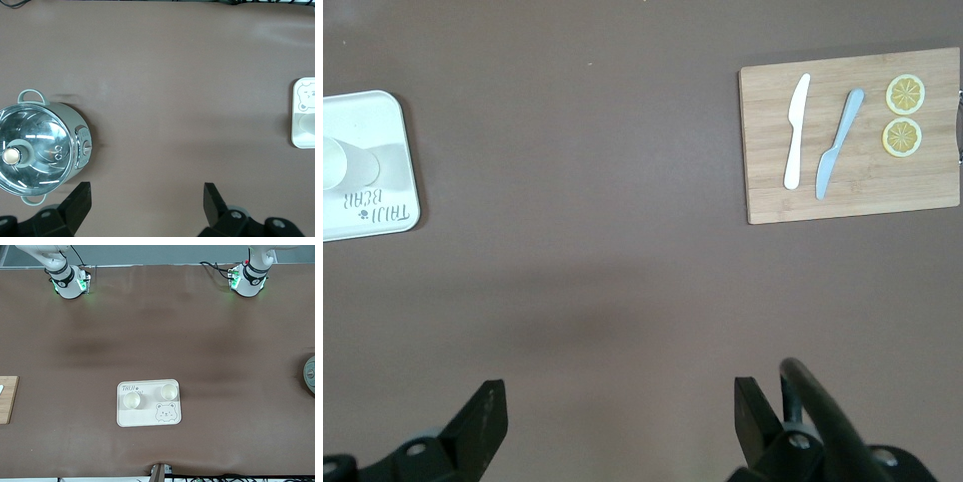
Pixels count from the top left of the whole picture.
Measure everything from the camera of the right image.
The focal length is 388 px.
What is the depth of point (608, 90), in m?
0.601
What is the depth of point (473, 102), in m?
0.606
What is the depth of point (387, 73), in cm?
60.3
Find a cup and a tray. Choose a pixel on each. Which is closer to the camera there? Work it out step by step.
Cup: pixel (343, 159), depth ≈ 53.5 cm
Tray: pixel (373, 216), depth ≈ 62.1 cm
Compare the depths: 53.5 < 62.1
Closer: cup
